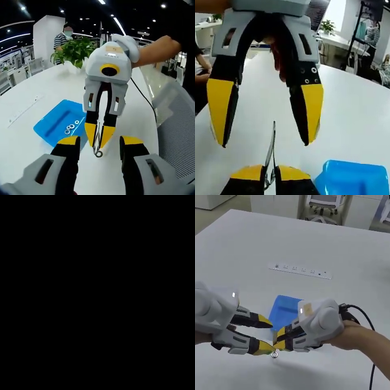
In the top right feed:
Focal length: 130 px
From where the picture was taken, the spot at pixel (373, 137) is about 11.4 inches away.
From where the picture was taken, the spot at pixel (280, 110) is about 11.8 inches away.
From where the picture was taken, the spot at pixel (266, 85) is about 14.9 inches away.
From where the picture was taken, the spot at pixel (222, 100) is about 3.3 inches away.
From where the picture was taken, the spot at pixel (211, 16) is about 107.1 inches away.
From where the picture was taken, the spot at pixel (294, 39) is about 4.6 inches away.
